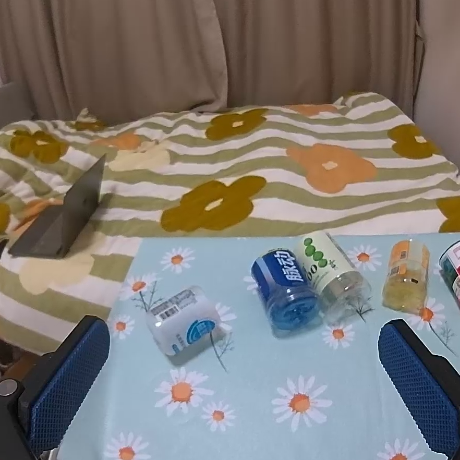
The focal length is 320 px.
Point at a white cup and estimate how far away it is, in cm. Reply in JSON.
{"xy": [184, 321], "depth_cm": 34.3}
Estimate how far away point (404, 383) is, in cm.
8.8
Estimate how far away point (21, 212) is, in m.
0.932
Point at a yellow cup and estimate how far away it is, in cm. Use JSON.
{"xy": [406, 281], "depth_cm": 35.5}
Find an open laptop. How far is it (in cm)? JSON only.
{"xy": [65, 221], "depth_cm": 74.1}
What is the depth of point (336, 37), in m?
1.356
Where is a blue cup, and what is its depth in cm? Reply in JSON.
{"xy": [286, 292], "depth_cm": 35.6}
